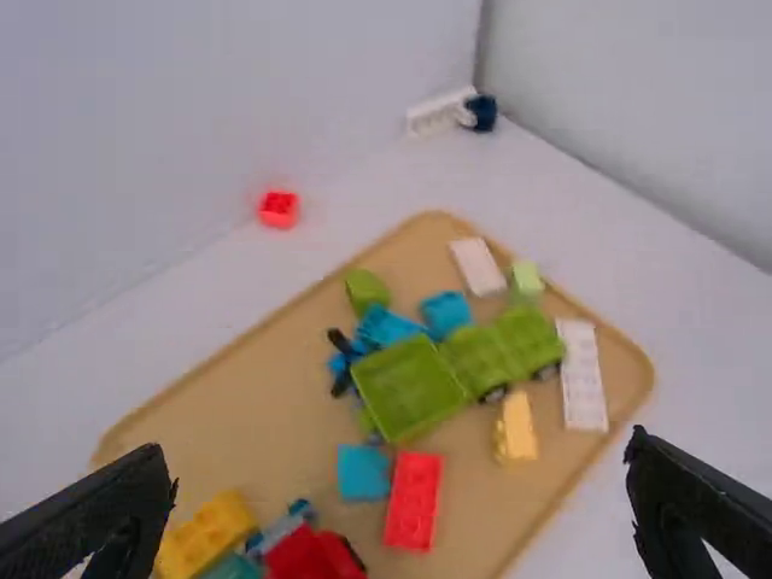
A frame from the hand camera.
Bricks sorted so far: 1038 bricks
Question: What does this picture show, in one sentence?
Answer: Colourful toy bricks and toy vehicle pieces lie on a tan tray on a white surface, with a couple more pieces off the tray and two dark gripper fingers at the lower edges.

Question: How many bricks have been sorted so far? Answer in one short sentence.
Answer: So far, 1038 bricks have been sorted.

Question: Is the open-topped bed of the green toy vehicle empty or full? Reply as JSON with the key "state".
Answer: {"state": "empty"}

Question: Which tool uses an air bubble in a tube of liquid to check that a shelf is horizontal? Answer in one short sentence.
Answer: A spirit level does that.

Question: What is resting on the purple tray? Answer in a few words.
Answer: The tray is tan; toy bricks.

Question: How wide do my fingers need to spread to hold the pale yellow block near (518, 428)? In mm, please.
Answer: approximately 27mm

